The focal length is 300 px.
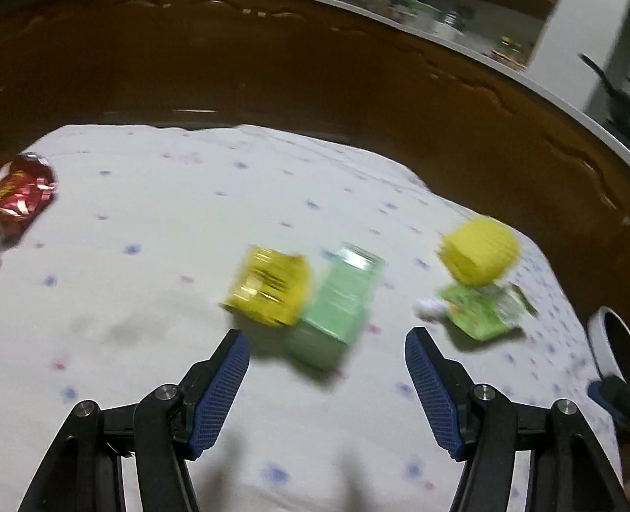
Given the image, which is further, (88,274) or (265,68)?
(265,68)

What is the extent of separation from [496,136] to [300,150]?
2.650 ft

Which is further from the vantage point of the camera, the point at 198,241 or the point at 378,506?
the point at 198,241

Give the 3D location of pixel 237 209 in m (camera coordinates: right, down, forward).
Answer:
(-0.079, -0.047, 0.302)

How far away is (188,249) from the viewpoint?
0.249 meters

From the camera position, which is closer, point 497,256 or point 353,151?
point 497,256

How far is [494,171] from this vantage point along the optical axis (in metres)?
0.881

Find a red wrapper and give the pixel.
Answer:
[19, 195]

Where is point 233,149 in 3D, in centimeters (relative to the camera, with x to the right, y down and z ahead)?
(-10.9, -14.0, 37.8)

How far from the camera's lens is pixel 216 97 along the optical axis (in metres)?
1.233

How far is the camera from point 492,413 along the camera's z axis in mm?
63

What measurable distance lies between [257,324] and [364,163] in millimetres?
438

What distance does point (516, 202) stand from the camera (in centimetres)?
81.7

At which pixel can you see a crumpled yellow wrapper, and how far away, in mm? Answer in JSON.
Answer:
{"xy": [269, 286], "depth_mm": 195}

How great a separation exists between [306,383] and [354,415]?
4.1 centimetres

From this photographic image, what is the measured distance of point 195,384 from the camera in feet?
0.263

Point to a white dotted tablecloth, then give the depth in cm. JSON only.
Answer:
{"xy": [151, 236], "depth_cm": 24.5}

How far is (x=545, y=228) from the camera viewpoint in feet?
2.383

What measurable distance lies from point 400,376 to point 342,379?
0.049 metres

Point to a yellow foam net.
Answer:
(479, 251)

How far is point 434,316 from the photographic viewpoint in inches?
10.80

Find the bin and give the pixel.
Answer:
[618, 350]

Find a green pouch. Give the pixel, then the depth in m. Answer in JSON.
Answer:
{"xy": [482, 311], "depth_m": 0.263}
